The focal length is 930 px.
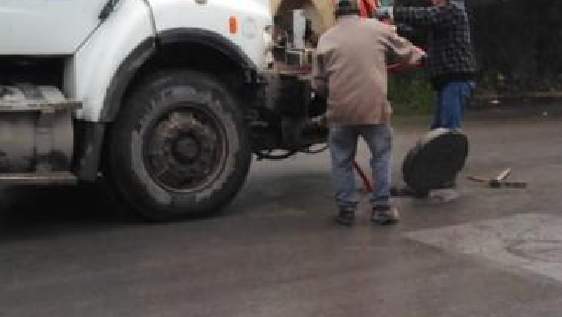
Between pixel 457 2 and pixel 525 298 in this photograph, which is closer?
pixel 525 298

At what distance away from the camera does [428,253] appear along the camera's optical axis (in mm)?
6005

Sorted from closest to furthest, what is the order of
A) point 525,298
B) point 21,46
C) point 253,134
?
point 525,298, point 21,46, point 253,134

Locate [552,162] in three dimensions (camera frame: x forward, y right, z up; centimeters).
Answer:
(925, 274, -5)

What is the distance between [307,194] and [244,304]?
9.31ft

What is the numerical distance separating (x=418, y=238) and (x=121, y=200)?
2.10 meters

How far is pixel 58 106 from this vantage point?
6051 millimetres

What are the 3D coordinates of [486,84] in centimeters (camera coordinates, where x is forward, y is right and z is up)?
(1550, 349, 125)

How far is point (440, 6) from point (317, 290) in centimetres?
343

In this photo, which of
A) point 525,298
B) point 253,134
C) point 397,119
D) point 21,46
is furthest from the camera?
point 397,119

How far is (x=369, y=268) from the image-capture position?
18.7ft

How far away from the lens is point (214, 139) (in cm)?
676

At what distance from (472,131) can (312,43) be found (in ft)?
13.7

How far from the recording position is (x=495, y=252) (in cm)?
604

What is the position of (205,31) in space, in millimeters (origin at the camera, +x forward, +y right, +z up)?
(6532, -523, 887)

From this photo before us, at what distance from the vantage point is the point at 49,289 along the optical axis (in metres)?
5.34

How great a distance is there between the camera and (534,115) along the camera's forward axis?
13428 millimetres

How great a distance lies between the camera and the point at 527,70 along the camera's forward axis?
1610 centimetres

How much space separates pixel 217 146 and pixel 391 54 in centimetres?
144

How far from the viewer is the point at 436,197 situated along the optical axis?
7622 mm

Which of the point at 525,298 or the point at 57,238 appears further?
the point at 57,238

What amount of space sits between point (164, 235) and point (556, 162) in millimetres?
4583

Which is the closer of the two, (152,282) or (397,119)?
(152,282)
